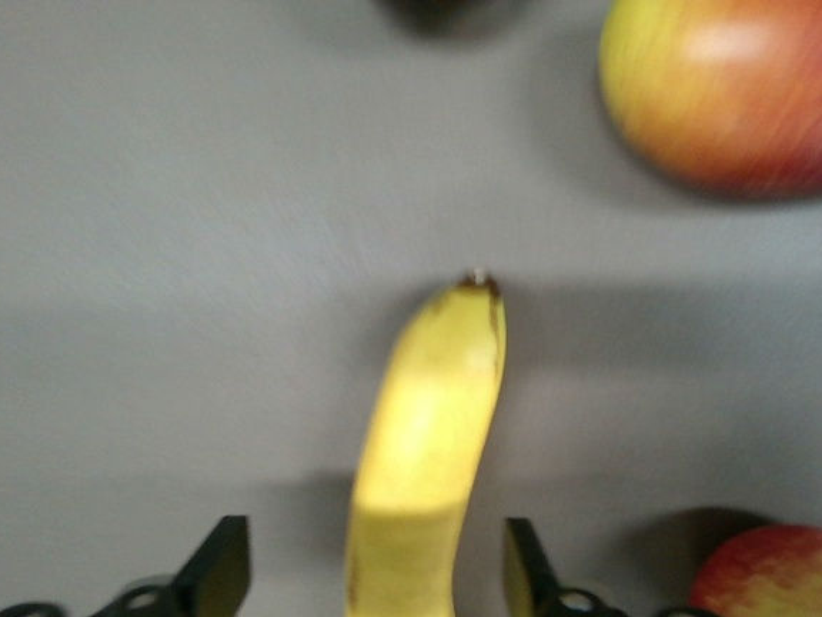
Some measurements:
Which is closer to the end-of-arm tool, the apple located at (737, 93) or the banana?
A. the banana
B. the apple
A. the banana
